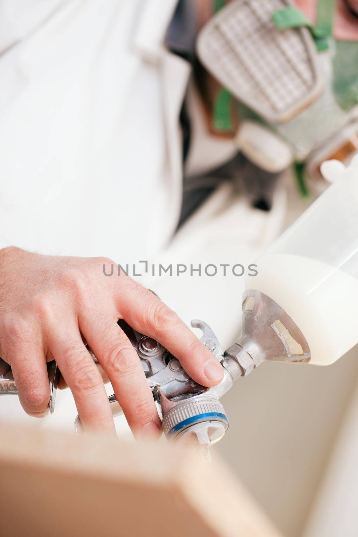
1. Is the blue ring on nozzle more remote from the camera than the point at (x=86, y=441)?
Yes.
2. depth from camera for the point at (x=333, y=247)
15.2 in.
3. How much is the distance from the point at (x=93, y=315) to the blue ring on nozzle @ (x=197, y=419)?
3.5 in.
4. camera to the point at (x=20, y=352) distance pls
14.5 in.
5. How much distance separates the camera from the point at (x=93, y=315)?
14.7 in.
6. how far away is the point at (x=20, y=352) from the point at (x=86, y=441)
5.4 in.
